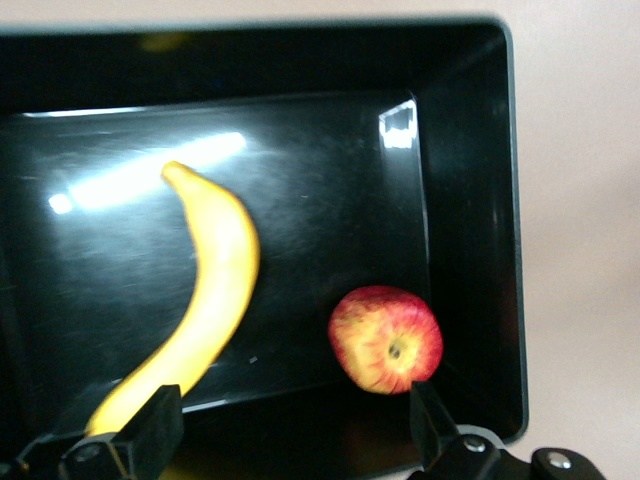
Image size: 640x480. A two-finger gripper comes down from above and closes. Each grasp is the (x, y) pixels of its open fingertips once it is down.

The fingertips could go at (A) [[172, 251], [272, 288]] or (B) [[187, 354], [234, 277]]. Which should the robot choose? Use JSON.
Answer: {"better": "A", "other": "too_narrow"}

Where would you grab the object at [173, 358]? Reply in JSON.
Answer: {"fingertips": [[170, 304], [253, 324]]}

